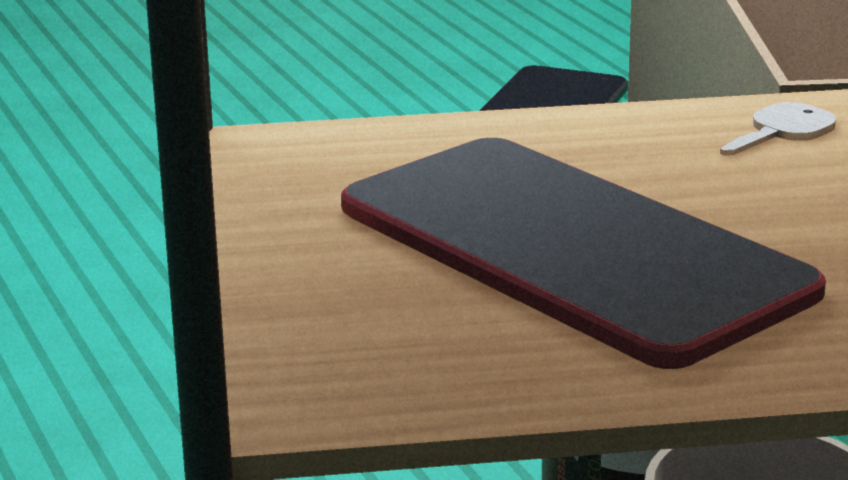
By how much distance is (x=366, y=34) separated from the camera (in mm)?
1414

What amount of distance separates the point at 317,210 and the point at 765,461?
0.181 meters

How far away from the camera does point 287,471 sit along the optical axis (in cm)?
53.3

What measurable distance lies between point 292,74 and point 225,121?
94 mm

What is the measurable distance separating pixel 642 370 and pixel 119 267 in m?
0.555

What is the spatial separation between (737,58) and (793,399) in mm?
395

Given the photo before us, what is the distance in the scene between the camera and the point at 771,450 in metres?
0.680

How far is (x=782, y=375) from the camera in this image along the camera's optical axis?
56.5cm

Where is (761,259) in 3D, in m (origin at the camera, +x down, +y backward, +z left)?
(0.006, -0.616, -0.107)

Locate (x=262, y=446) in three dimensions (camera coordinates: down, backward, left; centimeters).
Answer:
(5.7, -53.4, 4.5)

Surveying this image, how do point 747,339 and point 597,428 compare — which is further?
point 747,339

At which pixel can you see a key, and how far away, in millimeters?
(784,125), 730 millimeters

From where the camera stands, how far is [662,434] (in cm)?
54.3

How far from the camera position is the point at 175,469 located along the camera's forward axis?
88.3 centimetres

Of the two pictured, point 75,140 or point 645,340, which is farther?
point 75,140

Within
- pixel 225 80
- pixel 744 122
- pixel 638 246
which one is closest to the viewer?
pixel 638 246

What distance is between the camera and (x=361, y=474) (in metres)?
0.876

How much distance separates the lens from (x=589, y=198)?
66.0 centimetres
